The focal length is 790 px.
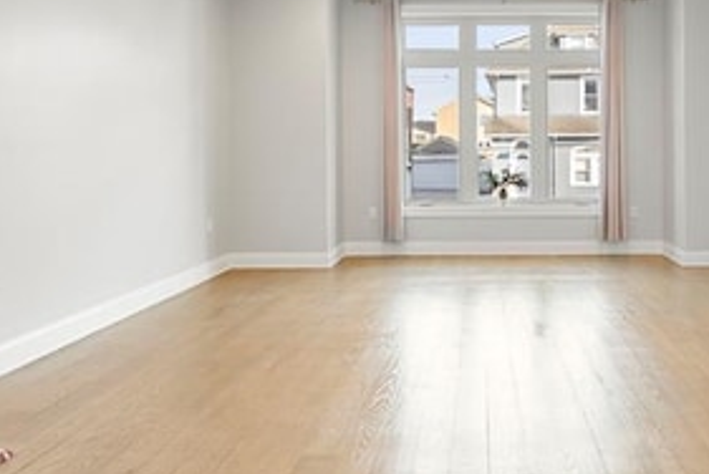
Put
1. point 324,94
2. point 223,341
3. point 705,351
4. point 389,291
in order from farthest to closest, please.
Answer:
1. point 324,94
2. point 389,291
3. point 223,341
4. point 705,351

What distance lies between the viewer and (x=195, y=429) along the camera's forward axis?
3.08 metres

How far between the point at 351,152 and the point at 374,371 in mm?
4531

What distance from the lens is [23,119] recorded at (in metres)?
4.14

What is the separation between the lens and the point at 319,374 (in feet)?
12.3

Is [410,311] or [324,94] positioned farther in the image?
[324,94]

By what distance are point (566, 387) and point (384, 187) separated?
190 inches

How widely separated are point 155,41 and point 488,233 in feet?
12.7

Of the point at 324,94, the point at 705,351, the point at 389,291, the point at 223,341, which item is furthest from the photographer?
the point at 324,94

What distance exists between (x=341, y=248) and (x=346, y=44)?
205 centimetres

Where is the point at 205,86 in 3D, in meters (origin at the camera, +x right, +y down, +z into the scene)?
(-1.19, -1.25, 6.70)

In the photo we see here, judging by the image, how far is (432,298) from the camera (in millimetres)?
5572

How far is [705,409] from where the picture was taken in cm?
296

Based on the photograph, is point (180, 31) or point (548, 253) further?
point (548, 253)

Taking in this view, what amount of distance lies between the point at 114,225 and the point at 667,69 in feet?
17.3

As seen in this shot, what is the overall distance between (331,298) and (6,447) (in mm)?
2951

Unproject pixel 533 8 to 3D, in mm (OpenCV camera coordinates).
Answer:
(1843, -2351, 7778)

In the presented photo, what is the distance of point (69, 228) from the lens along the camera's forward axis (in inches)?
182

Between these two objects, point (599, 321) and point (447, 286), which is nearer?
point (599, 321)

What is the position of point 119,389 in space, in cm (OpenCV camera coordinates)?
(-97, 64, 368)

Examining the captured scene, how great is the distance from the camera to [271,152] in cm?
732

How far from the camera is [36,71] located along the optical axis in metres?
4.21

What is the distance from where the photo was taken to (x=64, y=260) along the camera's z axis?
4582 millimetres
